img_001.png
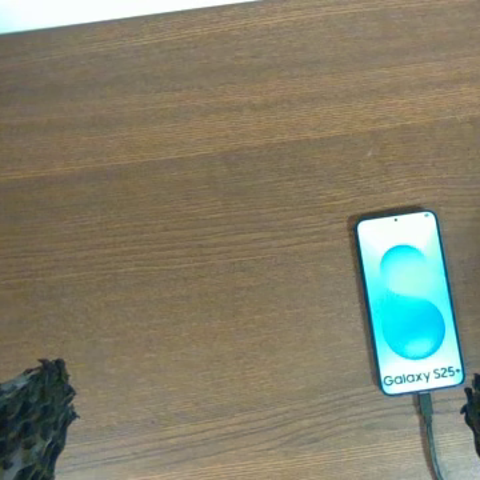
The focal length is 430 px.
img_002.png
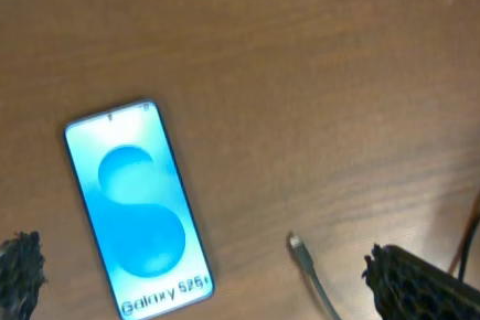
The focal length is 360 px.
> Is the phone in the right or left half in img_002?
Left
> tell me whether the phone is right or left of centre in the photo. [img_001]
Right
